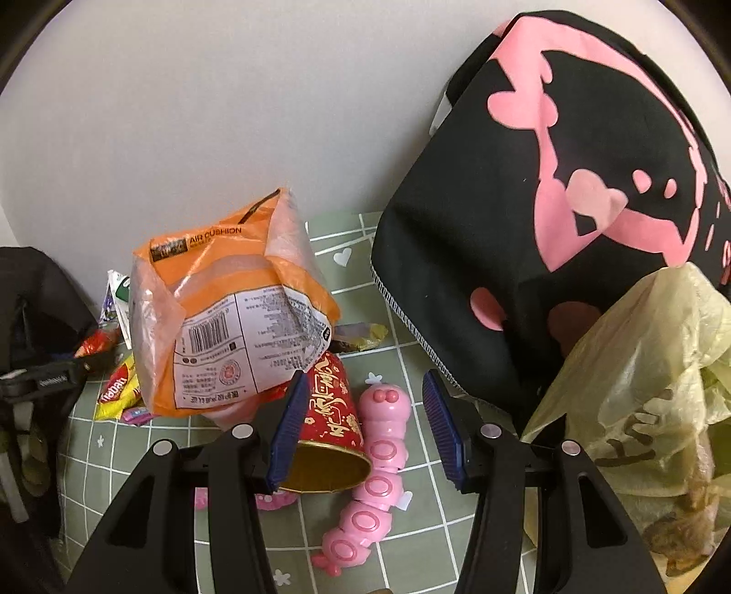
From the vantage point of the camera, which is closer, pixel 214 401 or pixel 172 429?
pixel 214 401

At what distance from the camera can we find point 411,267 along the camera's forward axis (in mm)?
156

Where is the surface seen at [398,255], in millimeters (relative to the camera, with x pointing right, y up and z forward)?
(18, 28, 153)

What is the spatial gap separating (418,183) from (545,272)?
113 millimetres

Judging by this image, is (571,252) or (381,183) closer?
(571,252)

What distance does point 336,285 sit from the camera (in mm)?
207

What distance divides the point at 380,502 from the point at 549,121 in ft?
0.871

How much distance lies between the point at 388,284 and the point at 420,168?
0.066 meters

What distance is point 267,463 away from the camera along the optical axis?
64mm

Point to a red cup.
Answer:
(331, 425)

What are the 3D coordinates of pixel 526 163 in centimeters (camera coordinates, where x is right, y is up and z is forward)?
(8.8, 7.9, 12.2)

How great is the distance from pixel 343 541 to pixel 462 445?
0.404 ft

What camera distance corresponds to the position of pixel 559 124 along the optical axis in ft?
0.414

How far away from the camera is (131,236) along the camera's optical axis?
8.67 inches

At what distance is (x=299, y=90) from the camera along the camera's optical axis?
0.167 metres

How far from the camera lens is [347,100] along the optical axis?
7.10 inches

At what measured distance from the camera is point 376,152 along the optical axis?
220 millimetres

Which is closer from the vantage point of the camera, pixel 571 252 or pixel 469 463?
pixel 469 463
